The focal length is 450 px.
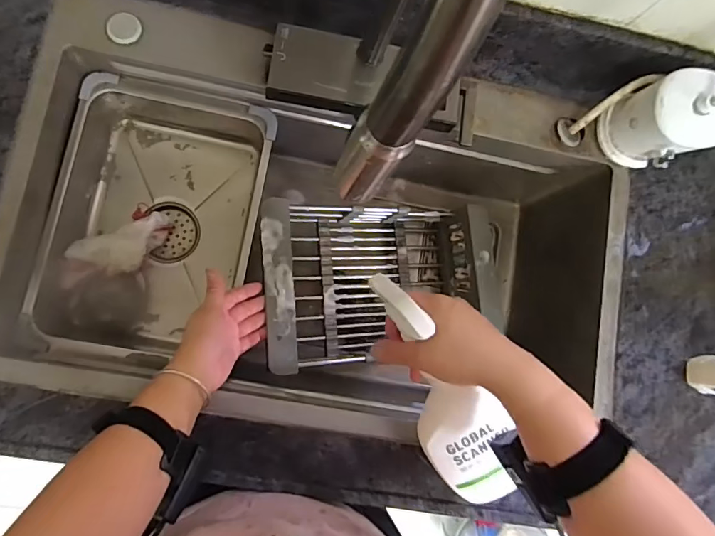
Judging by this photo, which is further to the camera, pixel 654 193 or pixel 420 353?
pixel 654 193

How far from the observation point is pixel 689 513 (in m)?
0.313

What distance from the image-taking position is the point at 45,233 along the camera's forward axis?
1.699 ft

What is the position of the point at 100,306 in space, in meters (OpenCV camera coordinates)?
(-0.344, 0.051, 0.579)

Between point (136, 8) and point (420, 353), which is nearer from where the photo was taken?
point (420, 353)

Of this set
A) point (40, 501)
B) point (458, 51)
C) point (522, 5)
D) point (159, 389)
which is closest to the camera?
point (458, 51)

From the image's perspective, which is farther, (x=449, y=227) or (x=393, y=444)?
(x=449, y=227)

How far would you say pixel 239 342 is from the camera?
53.9 centimetres

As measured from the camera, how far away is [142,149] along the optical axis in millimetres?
625

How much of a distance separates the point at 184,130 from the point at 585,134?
558 mm

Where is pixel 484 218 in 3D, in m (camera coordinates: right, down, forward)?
(0.192, -0.078, 0.706)

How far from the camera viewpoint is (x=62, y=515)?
30.5cm

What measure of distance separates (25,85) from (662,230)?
2.651 ft

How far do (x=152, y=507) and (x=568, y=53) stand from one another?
2.263 feet

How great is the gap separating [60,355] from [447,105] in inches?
21.29

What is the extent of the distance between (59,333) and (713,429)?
32.66 inches

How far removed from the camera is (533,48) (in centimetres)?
60.1

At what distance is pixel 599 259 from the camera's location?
60.9cm

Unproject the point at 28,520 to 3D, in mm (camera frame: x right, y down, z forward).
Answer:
(-225, 171, 299)

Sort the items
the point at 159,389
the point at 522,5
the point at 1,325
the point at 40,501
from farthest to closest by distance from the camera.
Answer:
the point at 522,5 → the point at 1,325 → the point at 159,389 → the point at 40,501

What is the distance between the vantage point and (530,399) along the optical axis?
1.145 feet

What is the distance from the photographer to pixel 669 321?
0.607 m

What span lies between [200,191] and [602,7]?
0.560 meters
